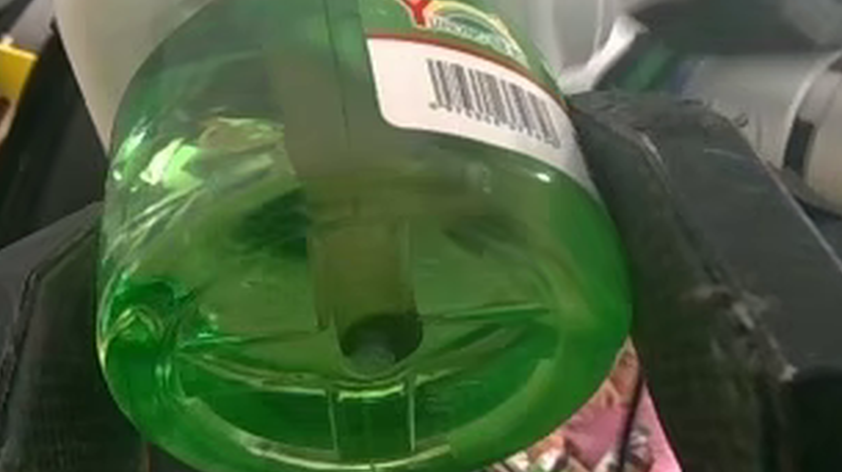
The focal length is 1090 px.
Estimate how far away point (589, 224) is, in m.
0.08
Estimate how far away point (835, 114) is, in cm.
29.1
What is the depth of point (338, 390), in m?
0.09
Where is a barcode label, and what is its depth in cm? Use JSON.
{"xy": [437, 86], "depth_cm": 8.0}
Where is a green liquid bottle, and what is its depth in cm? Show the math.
Location: (368, 285)
Opposite edges: (103, 227), (611, 227)
Size in pixels = 611 − 103 = 508 px
Real size ≈ 3.9 cm
Depth = focal length × real size ÷ size in pixels = 1090 × 3.9 ÷ 508 = 8.4 cm
